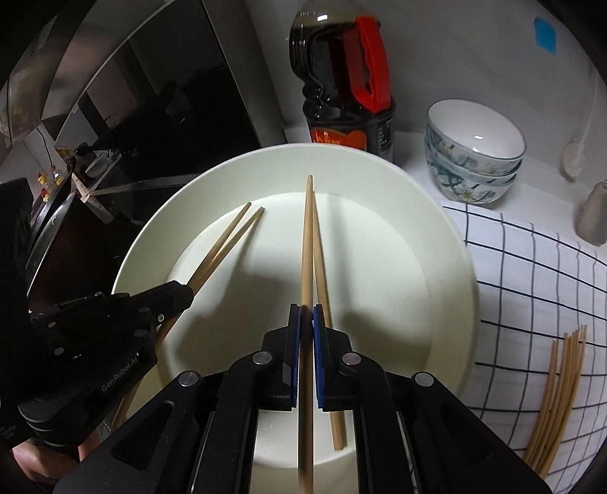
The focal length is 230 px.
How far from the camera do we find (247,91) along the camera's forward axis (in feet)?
0.738

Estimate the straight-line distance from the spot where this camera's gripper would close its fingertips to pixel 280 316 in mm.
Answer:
58

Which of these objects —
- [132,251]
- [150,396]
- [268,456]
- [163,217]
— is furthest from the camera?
[163,217]

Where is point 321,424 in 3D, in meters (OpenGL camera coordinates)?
(0.011, -0.115, -0.133)

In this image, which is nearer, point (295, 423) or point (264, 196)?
point (295, 423)

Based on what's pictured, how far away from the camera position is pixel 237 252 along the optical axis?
0.224 meters

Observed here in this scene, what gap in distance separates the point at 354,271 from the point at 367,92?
0.166 metres

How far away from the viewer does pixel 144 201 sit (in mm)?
397

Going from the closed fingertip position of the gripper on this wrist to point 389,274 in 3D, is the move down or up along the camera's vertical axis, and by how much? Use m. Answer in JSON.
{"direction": "up", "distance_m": 0.024}

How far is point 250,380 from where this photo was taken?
6.3 centimetres

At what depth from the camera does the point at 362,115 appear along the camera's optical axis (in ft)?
0.609

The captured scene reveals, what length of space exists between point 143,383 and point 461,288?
0.256 meters

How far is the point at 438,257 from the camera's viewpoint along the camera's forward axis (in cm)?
14.7

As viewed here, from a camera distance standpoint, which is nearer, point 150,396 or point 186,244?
point 150,396

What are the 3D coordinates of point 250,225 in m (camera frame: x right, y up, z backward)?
(-0.056, 0.035, -0.239)

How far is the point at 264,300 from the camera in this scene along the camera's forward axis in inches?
7.60

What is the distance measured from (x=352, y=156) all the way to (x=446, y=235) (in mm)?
105

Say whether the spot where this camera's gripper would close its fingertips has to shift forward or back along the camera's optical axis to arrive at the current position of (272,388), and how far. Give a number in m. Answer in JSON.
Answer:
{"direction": "back", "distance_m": 0.065}

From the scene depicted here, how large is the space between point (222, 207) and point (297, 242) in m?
0.103

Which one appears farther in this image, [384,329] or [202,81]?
[202,81]

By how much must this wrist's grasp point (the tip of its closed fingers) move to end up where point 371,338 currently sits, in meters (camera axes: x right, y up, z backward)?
(0.048, -0.021, -0.030)

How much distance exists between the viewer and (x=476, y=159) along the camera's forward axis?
15.3 cm

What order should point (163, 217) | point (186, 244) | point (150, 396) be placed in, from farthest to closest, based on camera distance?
point (186, 244)
point (163, 217)
point (150, 396)

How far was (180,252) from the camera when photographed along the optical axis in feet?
0.790

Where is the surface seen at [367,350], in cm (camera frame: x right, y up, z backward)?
(4.5, -6.6, -15.6)

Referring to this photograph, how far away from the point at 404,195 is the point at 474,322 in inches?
4.27
